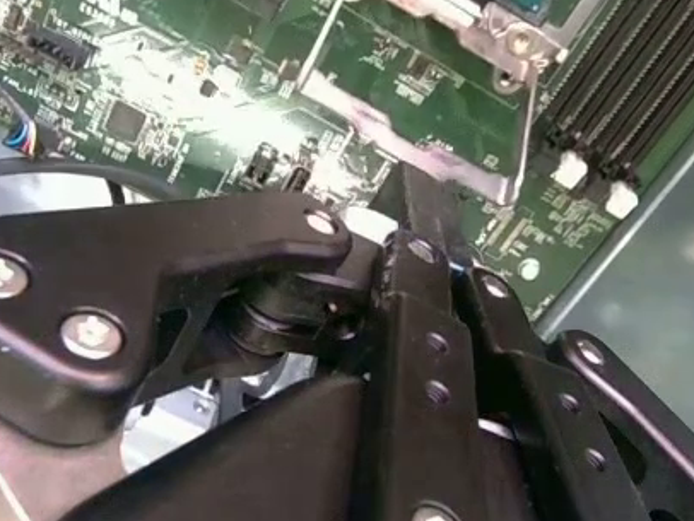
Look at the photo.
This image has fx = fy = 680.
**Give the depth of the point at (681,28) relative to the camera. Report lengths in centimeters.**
20.2 cm

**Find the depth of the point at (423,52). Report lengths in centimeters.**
21.1 cm

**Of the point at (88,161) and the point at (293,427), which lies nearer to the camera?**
the point at (293,427)

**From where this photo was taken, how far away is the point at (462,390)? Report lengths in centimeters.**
8.6 cm

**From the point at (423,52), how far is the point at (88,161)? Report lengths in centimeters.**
11.5 cm

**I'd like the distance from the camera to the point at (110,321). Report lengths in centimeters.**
7.2 cm

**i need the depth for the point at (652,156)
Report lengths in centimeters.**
22.2 cm

